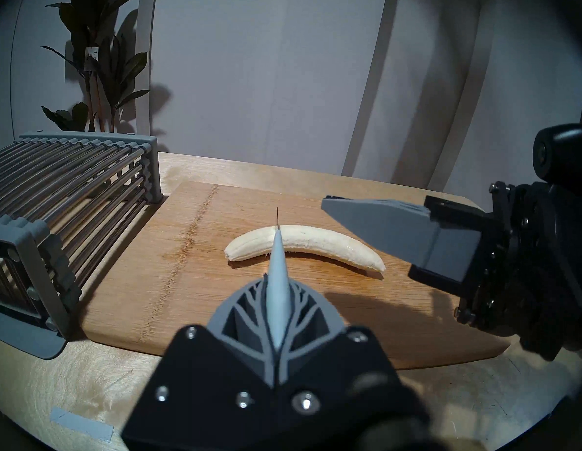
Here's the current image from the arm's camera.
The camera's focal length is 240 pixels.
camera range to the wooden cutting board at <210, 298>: 182 millimetres
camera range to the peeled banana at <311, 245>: 239 millimetres
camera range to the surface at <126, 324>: 147 millimetres
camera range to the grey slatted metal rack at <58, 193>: 148 millimetres
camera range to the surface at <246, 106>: 1439 millimetres
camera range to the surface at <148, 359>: 147 millimetres
